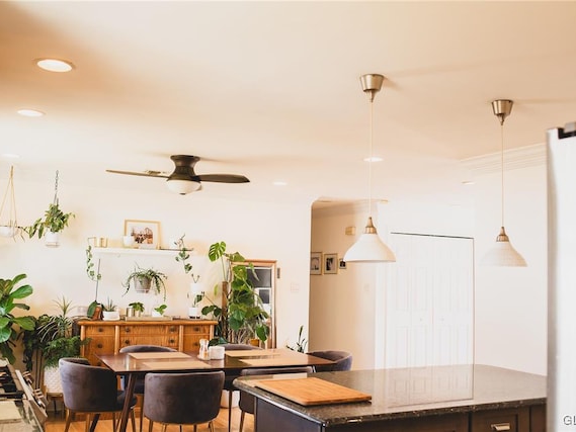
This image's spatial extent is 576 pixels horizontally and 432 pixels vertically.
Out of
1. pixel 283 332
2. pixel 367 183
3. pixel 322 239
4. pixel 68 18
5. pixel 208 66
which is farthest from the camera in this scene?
pixel 322 239

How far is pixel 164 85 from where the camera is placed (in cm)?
334

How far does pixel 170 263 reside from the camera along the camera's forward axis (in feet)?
24.2

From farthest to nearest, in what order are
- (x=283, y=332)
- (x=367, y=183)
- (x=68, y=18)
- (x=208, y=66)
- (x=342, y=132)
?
(x=283, y=332) > (x=367, y=183) > (x=342, y=132) > (x=208, y=66) > (x=68, y=18)

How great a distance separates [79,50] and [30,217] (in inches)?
172

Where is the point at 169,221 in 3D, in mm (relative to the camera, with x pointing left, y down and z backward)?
(1399, 60, -7428)

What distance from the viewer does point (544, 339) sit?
15.1 feet

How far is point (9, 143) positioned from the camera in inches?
198

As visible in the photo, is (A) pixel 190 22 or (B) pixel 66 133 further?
(B) pixel 66 133

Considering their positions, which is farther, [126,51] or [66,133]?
[66,133]

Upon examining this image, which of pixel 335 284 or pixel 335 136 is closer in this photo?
pixel 335 136

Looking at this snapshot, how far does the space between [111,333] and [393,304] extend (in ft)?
12.3

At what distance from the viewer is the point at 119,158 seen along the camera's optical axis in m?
5.48

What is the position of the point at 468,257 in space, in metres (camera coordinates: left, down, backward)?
(-2.57, 0.59, -9.08)

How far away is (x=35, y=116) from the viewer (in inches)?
162

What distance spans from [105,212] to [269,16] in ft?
16.8

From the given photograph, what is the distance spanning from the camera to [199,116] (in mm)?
3989

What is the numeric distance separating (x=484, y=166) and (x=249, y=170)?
7.06 feet

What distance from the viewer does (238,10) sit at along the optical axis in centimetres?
237

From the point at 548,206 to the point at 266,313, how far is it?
679 cm

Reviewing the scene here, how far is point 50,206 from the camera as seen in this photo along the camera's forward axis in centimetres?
669

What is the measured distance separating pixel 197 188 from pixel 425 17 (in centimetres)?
325

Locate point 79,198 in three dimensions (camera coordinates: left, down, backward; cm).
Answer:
(232, -19, -697)
